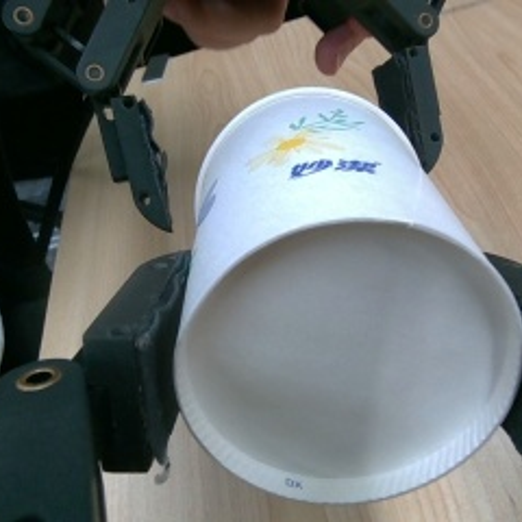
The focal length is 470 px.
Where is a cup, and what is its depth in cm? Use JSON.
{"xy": [349, 353], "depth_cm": 7.3}
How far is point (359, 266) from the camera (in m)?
0.07
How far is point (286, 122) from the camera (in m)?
0.09
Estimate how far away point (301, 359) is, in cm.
7.3
